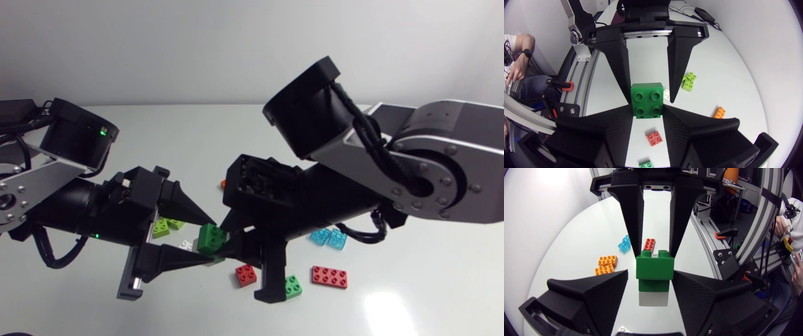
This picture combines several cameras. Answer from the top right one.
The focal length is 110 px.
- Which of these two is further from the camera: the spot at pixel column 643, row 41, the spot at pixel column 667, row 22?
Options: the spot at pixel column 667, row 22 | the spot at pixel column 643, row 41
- the spot at pixel column 643, row 41
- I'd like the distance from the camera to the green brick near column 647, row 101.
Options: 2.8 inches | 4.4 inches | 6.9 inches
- 4.4 inches
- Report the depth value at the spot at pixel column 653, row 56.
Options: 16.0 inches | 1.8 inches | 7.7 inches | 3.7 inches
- 16.0 inches
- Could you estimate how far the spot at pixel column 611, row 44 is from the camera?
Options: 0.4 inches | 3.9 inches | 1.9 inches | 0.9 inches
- 3.9 inches
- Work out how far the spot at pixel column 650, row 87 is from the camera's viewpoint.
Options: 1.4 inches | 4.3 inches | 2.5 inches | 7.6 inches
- 4.3 inches
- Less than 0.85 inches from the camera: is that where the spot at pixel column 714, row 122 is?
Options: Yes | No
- No
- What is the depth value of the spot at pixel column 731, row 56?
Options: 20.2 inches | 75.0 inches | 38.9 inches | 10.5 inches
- 20.2 inches
